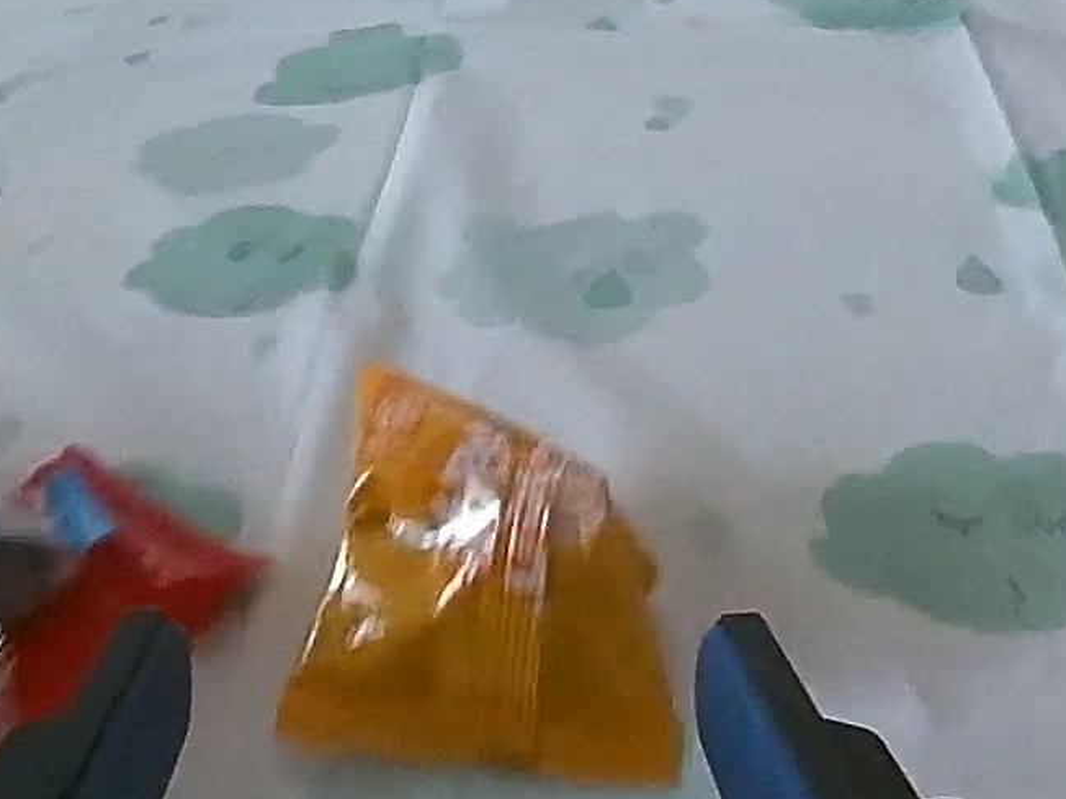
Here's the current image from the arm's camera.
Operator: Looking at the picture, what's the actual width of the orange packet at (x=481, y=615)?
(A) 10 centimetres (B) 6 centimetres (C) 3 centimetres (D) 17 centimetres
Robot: (B)
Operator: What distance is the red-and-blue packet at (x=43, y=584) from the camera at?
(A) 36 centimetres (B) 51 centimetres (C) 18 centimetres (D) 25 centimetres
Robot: (C)
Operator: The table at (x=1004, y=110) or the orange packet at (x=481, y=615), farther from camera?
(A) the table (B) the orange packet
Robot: (A)
